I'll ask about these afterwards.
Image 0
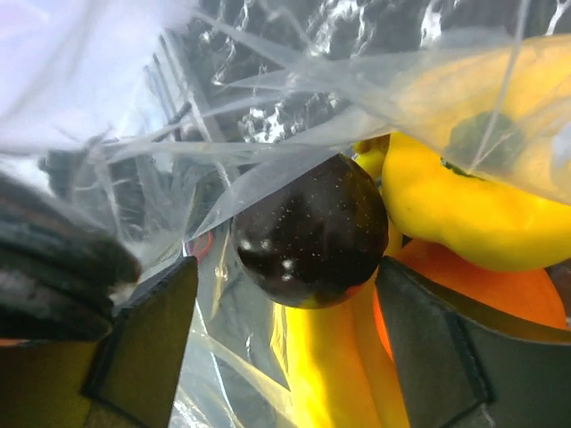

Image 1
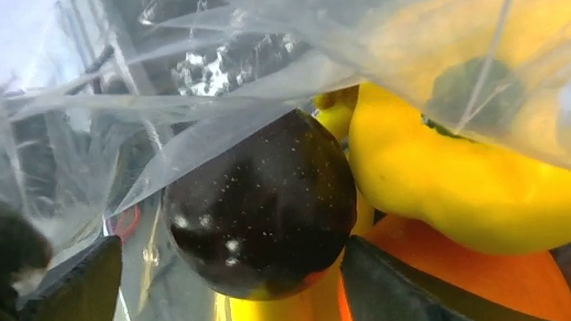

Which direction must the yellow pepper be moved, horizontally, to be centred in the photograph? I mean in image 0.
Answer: Left.
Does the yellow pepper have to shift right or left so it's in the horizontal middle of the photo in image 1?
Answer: Left.
